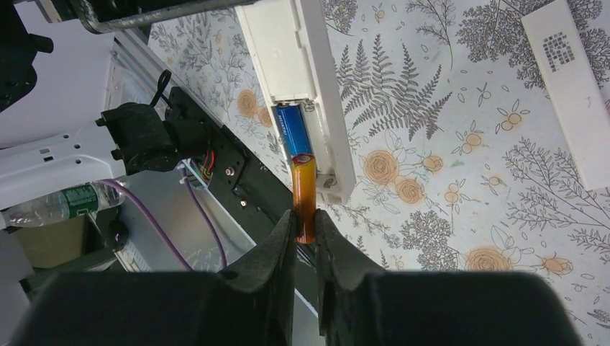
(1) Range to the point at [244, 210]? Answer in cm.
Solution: 49.2 centimetres
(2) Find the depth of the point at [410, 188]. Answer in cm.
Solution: 33.8 centimetres
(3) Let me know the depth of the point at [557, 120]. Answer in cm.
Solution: 25.5 centimetres
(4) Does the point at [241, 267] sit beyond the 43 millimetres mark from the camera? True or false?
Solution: true
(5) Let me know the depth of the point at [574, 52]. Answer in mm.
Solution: 237 millimetres
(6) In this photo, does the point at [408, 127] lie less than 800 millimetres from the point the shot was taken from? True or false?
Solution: true
